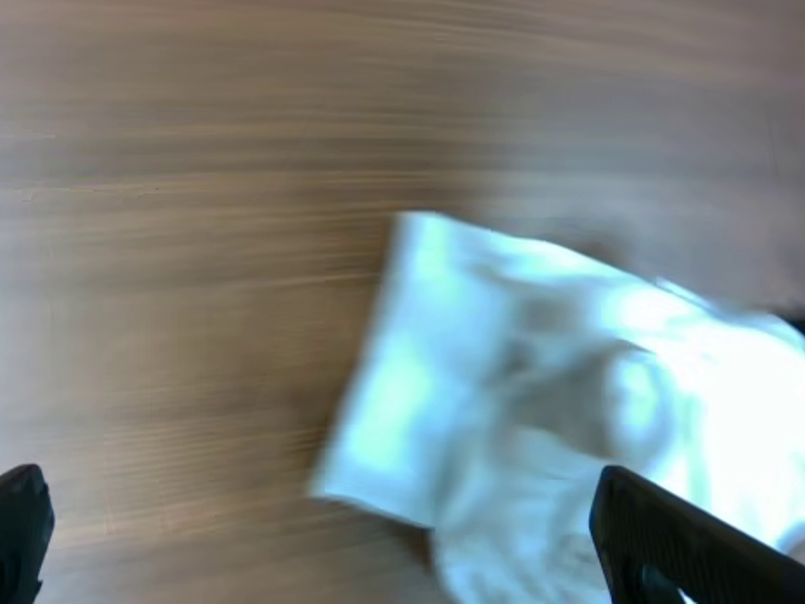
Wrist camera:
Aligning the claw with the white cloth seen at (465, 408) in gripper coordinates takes 63 millimeters right and 83 millimeters down.
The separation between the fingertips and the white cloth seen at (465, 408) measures 168 millimeters.
